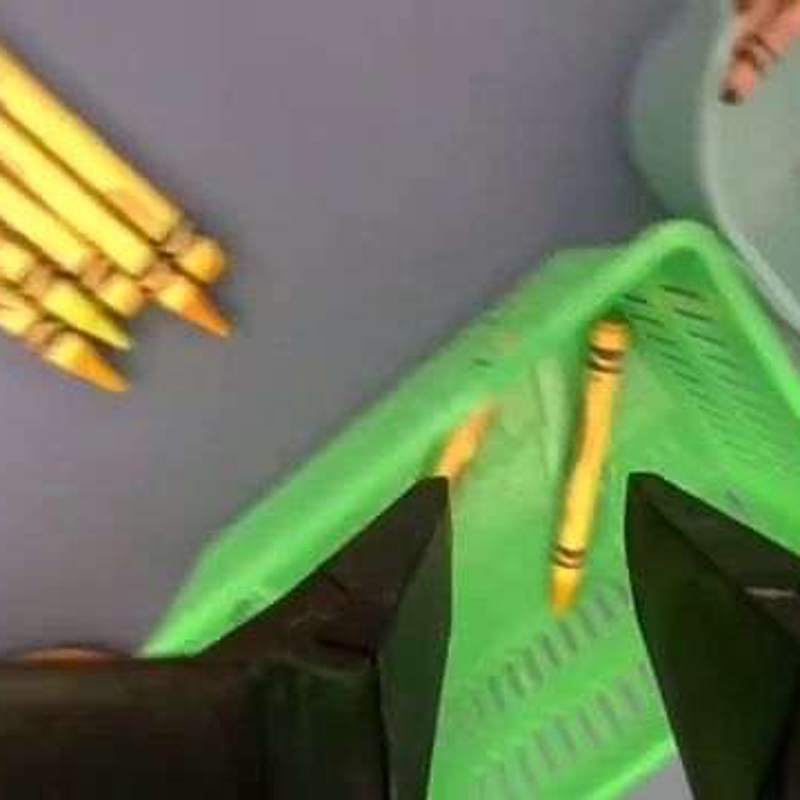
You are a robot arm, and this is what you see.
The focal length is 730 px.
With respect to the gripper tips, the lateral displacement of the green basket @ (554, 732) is 1.2 centimeters to the right.
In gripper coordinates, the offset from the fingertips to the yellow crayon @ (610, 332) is 2.5 centimeters to the right, 0.6 centimeters up and 8.7 centimeters forward.
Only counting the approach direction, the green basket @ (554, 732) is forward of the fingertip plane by 5.8 centimeters.
